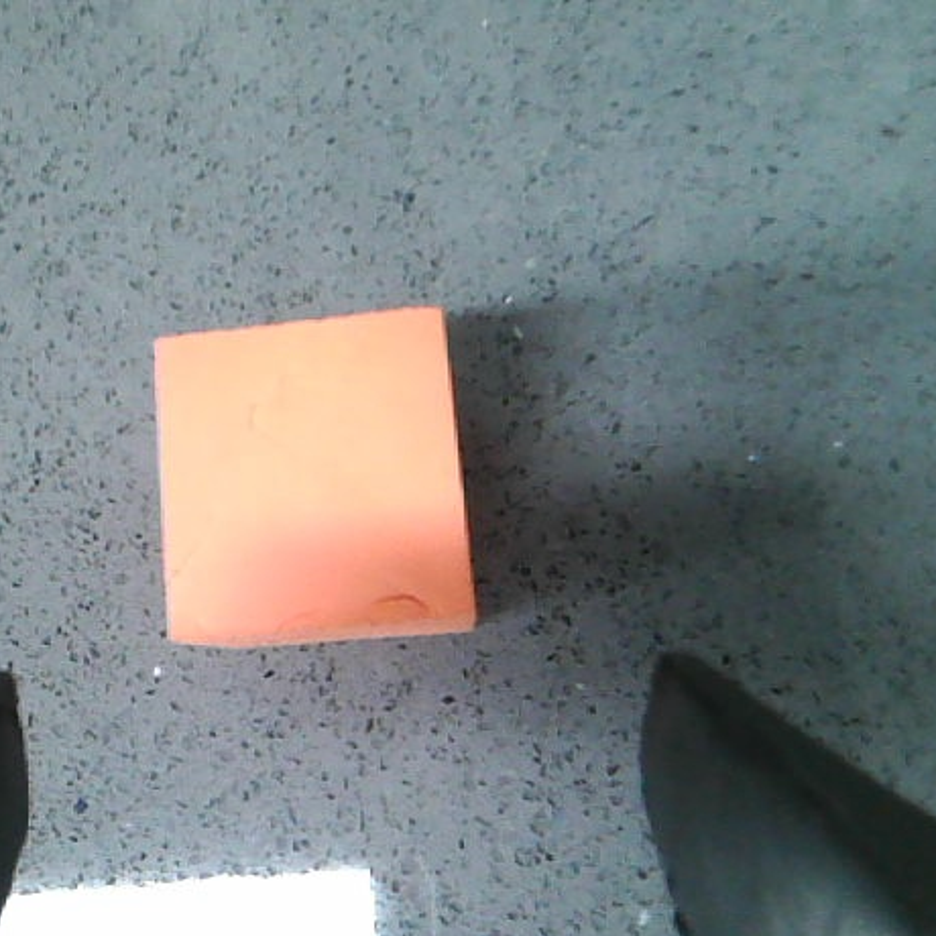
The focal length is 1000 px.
The orange cube at (x=312, y=489) width? (in metres) Return JSON.
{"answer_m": 0.059}
